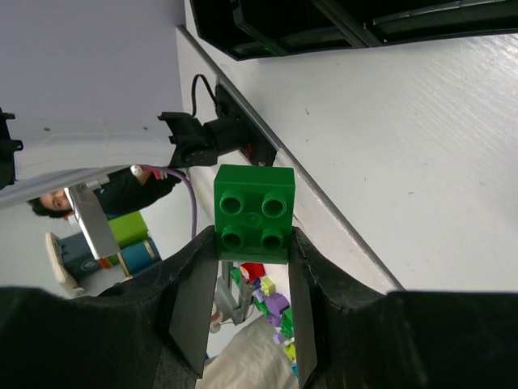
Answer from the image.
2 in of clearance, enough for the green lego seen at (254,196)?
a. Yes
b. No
a

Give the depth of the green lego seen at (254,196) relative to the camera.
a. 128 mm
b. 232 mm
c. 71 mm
a

